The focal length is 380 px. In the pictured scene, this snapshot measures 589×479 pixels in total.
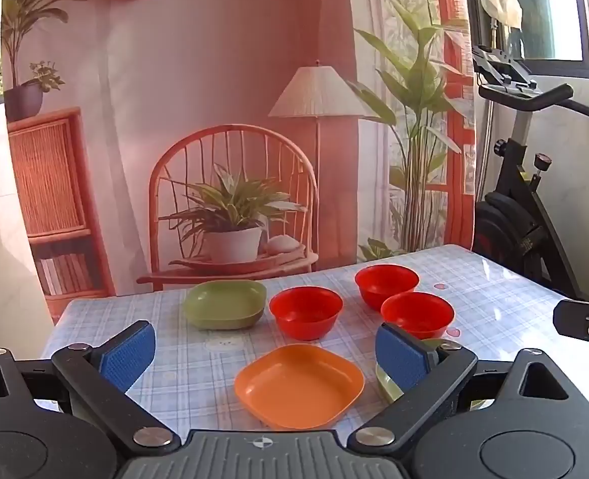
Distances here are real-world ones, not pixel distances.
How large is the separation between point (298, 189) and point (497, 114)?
0.921m

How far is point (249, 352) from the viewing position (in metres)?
0.544

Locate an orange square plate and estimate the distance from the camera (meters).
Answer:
(298, 386), 0.460 meters

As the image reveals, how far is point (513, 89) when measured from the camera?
86.6 cm

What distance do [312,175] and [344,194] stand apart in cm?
10.1

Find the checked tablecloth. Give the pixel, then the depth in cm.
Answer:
(180, 368), 50.5 cm

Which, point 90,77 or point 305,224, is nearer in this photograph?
point 90,77

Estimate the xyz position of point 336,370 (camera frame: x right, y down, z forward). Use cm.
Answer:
(5.6, 17.1, 47.3)

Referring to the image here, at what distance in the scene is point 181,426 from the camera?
39.9cm

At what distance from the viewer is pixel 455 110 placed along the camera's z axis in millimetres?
937

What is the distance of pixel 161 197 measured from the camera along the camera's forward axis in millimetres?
813

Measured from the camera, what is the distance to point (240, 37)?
2.408 ft

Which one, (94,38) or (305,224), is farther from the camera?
(305,224)

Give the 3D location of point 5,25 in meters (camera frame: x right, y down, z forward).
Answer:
(-0.646, -0.490, 0.561)

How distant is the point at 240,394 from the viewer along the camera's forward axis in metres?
0.430

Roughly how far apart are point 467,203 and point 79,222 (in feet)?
3.424

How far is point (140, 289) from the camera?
871mm

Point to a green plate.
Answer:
(225, 304)

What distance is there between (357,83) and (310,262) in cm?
46.5

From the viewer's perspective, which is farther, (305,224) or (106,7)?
(305,224)
